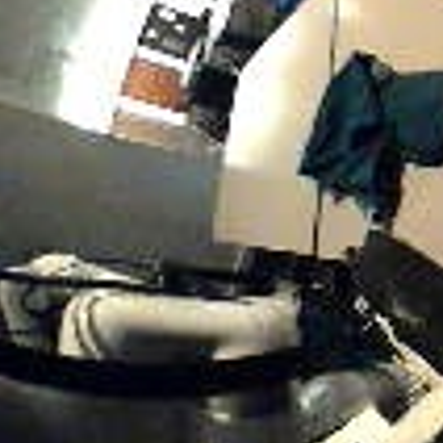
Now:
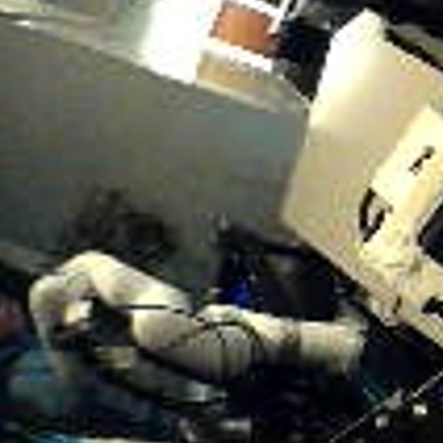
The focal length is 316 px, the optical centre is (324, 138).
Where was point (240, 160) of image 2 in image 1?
[163, 207]
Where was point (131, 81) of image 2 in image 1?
[49, 135]
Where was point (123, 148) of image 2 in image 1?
[47, 205]
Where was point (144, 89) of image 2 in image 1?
[61, 143]
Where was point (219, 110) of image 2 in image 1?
[135, 158]
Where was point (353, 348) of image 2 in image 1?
[291, 314]
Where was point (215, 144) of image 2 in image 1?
[137, 193]
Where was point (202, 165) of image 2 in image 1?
[127, 215]
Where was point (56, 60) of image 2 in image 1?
out of view
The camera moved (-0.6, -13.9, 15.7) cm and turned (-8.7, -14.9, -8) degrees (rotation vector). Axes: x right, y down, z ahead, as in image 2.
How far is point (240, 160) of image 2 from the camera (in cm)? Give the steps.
Match in image 1: (163, 207)
Lens distortion: too large to triangulate
Depth ~ 233.7 cm
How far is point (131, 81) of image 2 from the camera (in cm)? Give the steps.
Match in image 1: (49, 135)
Lens distortion: too large to triangulate
Depth ~ 191.9 cm
